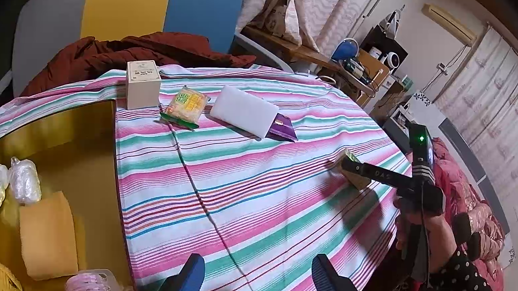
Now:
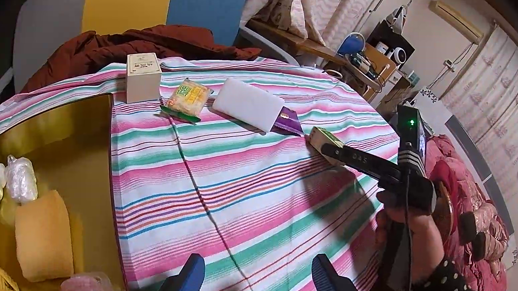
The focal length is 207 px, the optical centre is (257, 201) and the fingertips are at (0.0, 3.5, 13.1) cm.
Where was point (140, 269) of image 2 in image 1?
[144, 267]
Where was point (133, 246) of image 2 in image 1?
[137, 245]
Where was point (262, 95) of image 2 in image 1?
[257, 102]
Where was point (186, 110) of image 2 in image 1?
[185, 117]
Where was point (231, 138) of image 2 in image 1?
[228, 144]
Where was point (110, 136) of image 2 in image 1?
[113, 141]
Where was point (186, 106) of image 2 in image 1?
[184, 113]
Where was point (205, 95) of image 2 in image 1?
[202, 103]
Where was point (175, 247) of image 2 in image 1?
[176, 246]
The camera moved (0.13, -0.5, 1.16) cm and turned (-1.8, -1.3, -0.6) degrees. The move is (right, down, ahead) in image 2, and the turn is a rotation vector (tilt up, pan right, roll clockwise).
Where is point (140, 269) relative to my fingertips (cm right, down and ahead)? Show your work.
In image 1: (144, 267)
Lens distortion: noticeable, but triangulation still works here
With the camera's turn undone = (144, 267) rotated by (1.8, 1.3, 0.6) degrees = (150, 258)
Shift in y = 258 - 269 = -11 px
Pixels from centre = 258 - 201 = 57 px
Depth = (focal length × move down - pixels from centre × move ahead) / shift = (207 × (-0.5) - 57 × 1.16) / (-11) = (-103.5 - 66.12) / (-11) = -169.62 / (-11) = 15.4 cm
Right of the camera ≈ -10.3 cm
Down from the camera ≈ 5.9 cm
Offset = (right, down, depth) - fingertips = (-10.3, 5.9, 15.4) - (0.0, 3.5, 13.1) = (-10.3, 2.4, 2.3) cm
Between the fingers? no
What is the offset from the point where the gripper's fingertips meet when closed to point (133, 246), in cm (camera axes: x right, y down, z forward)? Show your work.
In image 1: (137, 245)
Lens distortion: noticeable, but triangulation still works here
With the camera's turn undone = (137, 245) rotated by (1.8, 1.3, 0.6) degrees = (143, 237)
Shift in x = 143 - 133 = 10 px
Pixels from centre = 143 - 257 = -114 px
Depth = (focal length × move right - pixels from centre × move ahead) / shift = (207 × 0.13 - (-114) × 1.16) / 10 = (26.91 - (-132.24)) / 10 = 159.15 / 10 = 15.9 cm
Right of the camera ≈ -11.1 cm
Down from the camera ≈ 4.0 cm
Offset = (right, down, depth) - fingertips = (-11.1, 4.0, 15.9) - (0.0, 3.5, 13.1) = (-11.1, 0.5, 2.8) cm
Between the fingers? no
